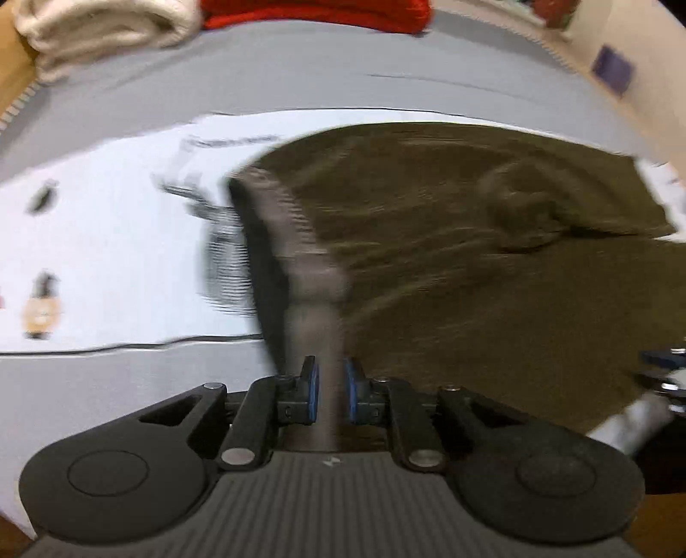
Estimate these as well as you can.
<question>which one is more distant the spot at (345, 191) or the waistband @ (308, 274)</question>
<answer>The spot at (345, 191)</answer>
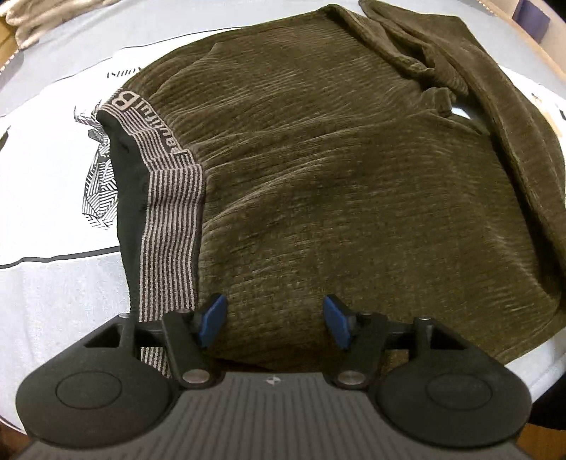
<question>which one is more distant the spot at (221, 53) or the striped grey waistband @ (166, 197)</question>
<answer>The spot at (221, 53)</answer>
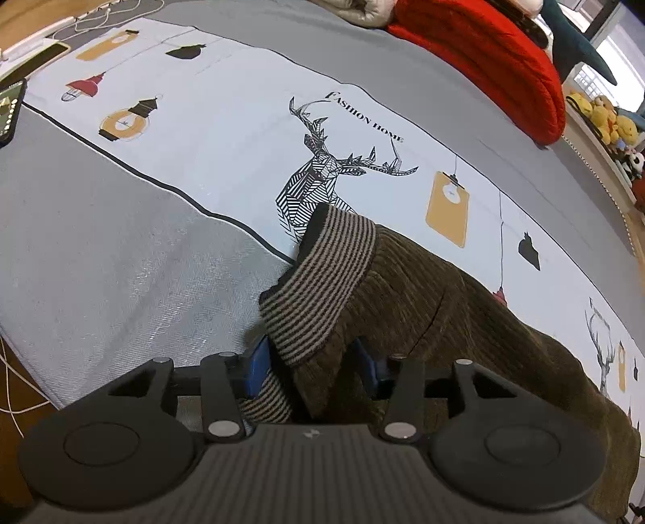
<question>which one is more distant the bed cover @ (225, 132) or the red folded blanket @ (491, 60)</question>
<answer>The red folded blanket</answer>
